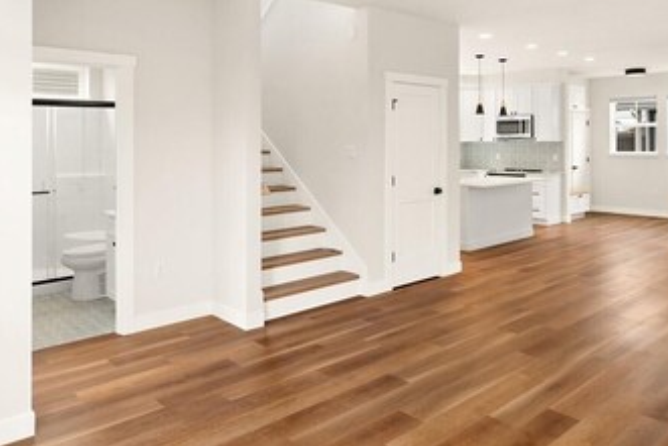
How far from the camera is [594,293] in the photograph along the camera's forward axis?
5.27m

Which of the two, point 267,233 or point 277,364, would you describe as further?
point 267,233

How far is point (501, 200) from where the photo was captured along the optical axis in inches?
319

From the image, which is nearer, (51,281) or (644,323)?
(644,323)

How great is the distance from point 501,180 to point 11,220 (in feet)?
22.1

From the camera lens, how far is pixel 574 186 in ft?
34.4

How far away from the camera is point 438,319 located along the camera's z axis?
4.62 m

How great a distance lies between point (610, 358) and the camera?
3.72 m

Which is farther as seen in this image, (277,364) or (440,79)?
(440,79)

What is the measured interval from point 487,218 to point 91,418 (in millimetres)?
5991

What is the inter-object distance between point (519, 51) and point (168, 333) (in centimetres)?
612

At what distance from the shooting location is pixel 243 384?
350 cm

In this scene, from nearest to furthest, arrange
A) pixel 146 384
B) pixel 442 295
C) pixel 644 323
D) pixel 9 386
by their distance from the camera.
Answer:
pixel 9 386 < pixel 146 384 < pixel 644 323 < pixel 442 295

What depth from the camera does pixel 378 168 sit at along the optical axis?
5.29 meters

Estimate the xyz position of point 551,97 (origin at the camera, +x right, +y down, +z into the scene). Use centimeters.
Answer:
(408, -236, 978)

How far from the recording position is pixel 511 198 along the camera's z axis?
8280 mm

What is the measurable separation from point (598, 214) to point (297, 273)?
309 inches

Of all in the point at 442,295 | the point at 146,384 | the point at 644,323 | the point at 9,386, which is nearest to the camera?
the point at 9,386

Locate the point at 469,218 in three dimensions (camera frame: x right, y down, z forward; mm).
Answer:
(1915, -88, 7598)

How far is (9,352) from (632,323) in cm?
428

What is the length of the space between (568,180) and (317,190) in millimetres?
6110

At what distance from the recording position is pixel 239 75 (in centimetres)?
434

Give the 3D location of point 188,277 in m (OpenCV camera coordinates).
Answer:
(-1.19, 0.43, 4.73)
